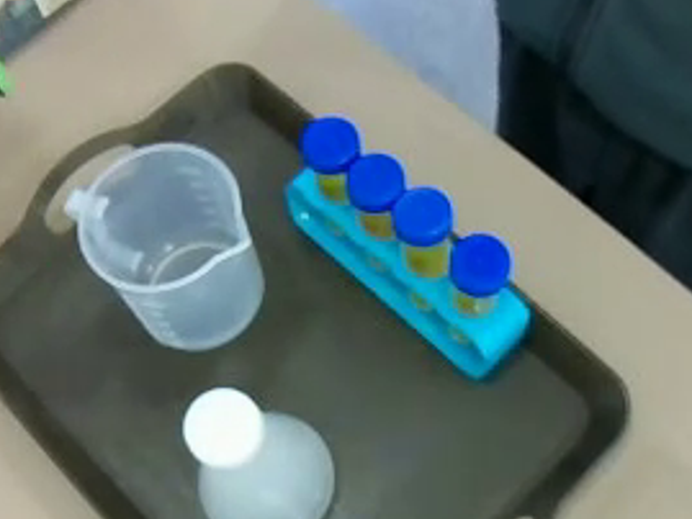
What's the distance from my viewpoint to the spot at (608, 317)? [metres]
0.602 m.
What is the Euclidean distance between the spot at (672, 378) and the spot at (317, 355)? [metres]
0.233 m.
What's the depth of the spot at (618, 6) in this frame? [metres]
0.581 m.
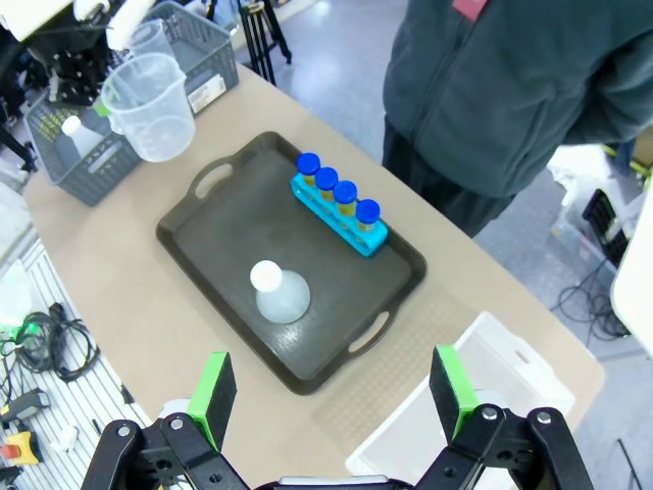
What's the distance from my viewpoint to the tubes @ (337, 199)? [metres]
0.513 m.
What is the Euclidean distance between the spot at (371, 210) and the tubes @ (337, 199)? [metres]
0.052 m.
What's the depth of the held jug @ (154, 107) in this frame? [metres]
0.340 m.
